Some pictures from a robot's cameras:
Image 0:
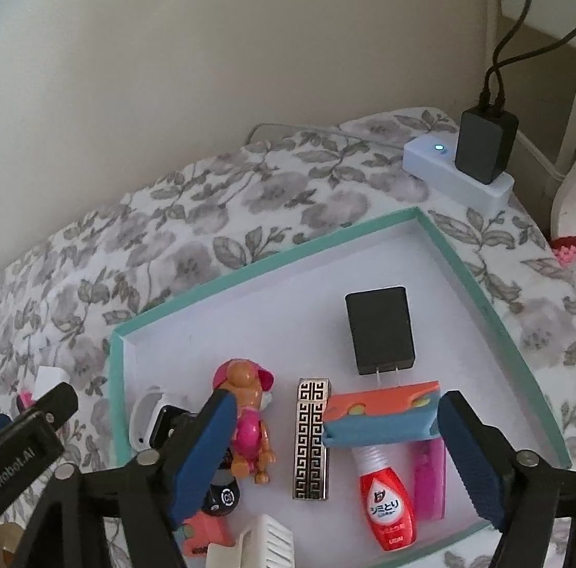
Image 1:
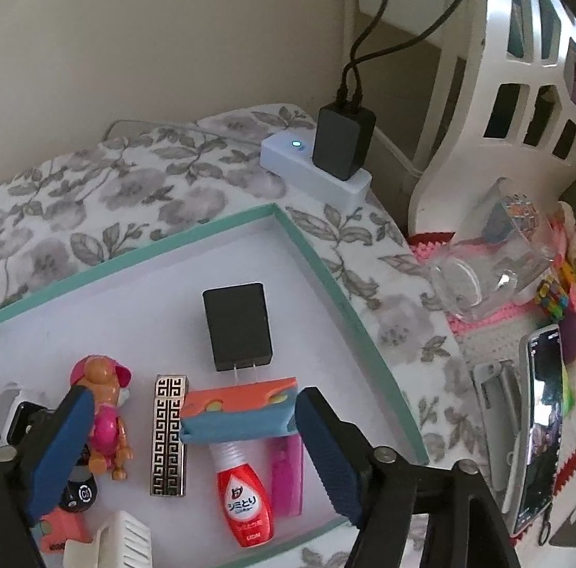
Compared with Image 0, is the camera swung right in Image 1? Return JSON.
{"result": "yes"}
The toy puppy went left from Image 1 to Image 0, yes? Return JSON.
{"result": "no"}
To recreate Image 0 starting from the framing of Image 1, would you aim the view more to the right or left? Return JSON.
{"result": "left"}
